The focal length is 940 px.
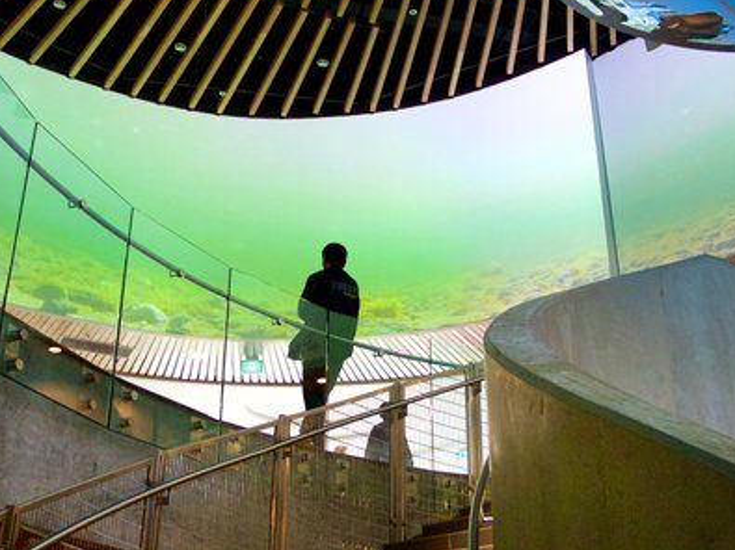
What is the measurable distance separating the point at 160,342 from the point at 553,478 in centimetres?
399

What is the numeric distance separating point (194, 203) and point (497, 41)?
4079 mm

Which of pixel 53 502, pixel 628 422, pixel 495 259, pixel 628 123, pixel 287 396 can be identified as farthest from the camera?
pixel 495 259

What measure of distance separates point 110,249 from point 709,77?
683 centimetres

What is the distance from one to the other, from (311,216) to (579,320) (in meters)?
7.22

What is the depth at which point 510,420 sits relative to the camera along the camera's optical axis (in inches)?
113

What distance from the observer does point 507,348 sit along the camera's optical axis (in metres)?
2.96

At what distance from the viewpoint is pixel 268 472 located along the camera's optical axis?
17.7 feet

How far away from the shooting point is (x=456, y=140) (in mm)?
11760

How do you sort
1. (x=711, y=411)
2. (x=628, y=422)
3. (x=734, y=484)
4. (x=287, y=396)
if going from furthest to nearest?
(x=287, y=396), (x=711, y=411), (x=628, y=422), (x=734, y=484)

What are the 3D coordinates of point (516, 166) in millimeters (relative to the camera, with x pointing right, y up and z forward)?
(1885, 1360, 11922)

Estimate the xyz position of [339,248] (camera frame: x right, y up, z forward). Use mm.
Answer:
(-216, 204, 7429)

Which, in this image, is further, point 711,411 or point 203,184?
point 203,184

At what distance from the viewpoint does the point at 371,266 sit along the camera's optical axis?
12.5 meters

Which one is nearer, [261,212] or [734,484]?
[734,484]

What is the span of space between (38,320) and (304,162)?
6.92m

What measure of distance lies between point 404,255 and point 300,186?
1.71m

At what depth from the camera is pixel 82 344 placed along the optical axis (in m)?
5.33

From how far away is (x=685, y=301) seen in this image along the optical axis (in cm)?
583

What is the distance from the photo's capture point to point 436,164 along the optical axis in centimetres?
1190

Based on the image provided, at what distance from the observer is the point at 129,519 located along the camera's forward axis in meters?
4.79

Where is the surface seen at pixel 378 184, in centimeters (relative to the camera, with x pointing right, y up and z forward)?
(15, 112, 1191)

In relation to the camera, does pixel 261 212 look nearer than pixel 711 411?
No
